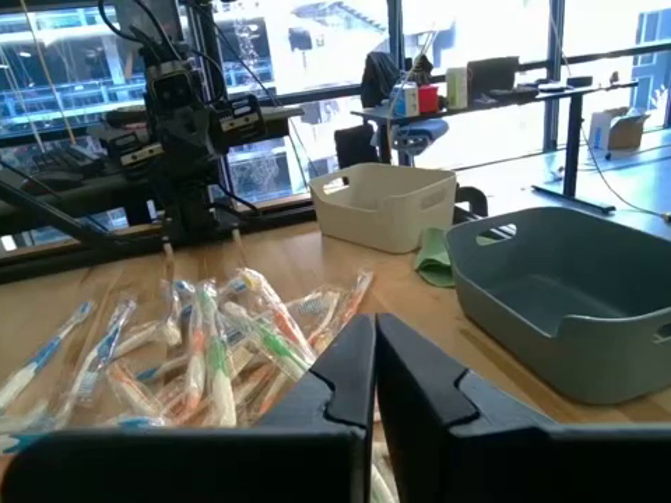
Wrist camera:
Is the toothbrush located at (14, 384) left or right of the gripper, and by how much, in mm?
301 millimetres to the left
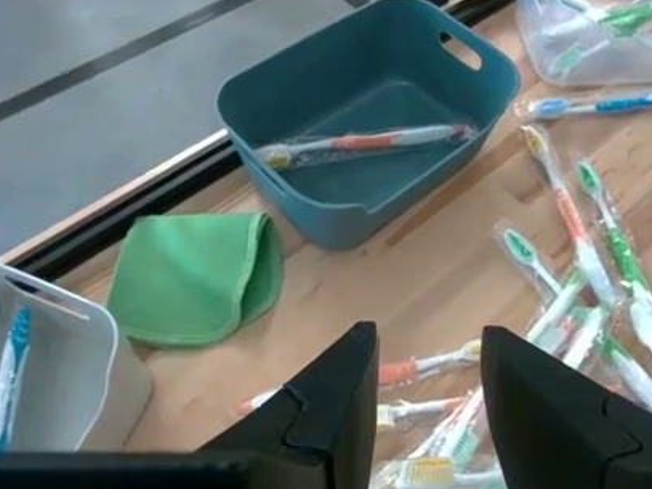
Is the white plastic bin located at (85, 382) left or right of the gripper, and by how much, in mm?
198 millimetres to the left
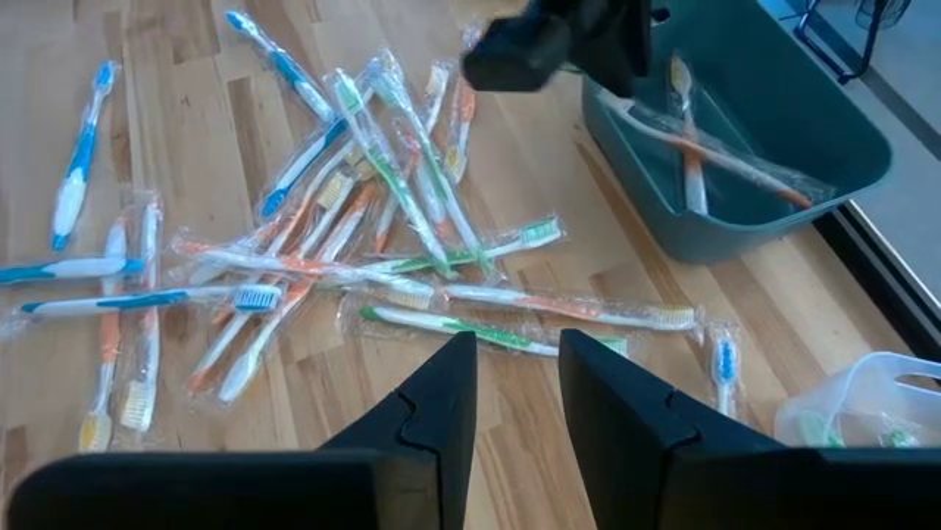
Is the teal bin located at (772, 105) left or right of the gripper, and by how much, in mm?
215 millimetres to the right
